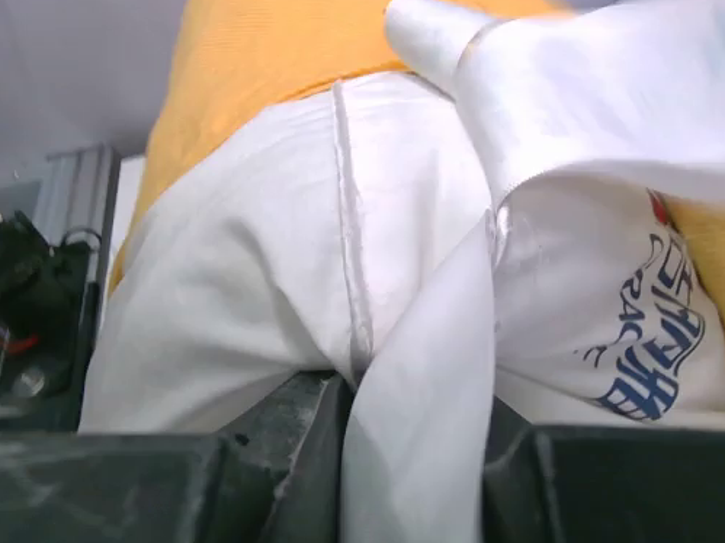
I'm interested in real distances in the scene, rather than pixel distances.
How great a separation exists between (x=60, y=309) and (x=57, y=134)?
12.24 inches

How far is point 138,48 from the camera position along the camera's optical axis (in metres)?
0.723

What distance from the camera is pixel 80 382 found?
557 millimetres

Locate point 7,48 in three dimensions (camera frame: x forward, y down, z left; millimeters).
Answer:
(698, -266, 421)

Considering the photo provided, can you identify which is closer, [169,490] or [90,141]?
[169,490]

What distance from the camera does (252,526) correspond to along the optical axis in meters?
0.031

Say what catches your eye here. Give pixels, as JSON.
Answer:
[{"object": "pillow", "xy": [259, 269]}, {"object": "yellow pillowcase", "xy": [301, 7]}]

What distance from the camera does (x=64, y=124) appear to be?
78.3 centimetres

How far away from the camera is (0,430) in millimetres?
537

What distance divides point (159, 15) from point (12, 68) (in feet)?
0.636

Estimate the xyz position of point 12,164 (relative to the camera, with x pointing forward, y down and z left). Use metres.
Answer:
(0.810, -0.147, 0.481)

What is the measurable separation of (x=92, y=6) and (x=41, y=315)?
14.33 inches

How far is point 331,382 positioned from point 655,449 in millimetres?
72

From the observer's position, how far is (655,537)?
0.029 metres

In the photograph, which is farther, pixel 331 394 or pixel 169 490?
pixel 331 394

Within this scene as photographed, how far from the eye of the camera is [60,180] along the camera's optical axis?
2.519 ft

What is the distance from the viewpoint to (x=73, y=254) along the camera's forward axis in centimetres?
65.9

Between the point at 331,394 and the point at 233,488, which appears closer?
the point at 233,488
